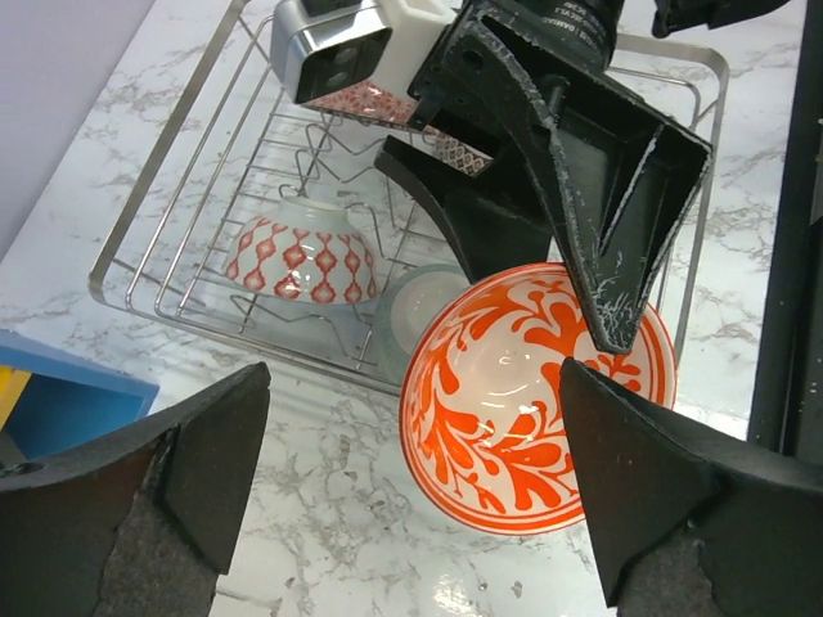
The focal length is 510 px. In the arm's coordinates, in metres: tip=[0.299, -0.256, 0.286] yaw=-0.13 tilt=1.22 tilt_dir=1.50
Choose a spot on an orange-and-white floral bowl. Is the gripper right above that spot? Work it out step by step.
Orange-and-white floral bowl: pixel (484, 442)
Going straight down, the gripper lands at: (440, 407)
Offset right in the picture ≈ 0.018 m
Offset up in the picture ≈ -0.013 m
Picture right, in the arm's axes = (cos(yaw), sin(yaw)) = (cos(-0.13), sin(-0.13)) = (0.992, -0.130)
Picture up, in the arm's axes = (-sin(yaw), cos(yaw)) = (0.130, 0.992)
Move = offset right × picture right + offset up × picture up = 0.018 × (0.992, -0.130) + (-0.013) × (0.130, 0.992) = (0.016, -0.015) m
Target = tip + move = (0.299, -0.256) + (0.016, -0.015) = (0.315, -0.271) m
Distance to move = √(0.016² + (-0.015)²) = 0.022 m
Lined up (within 0.02 m)? 0.022 ≥ 0.02, so no
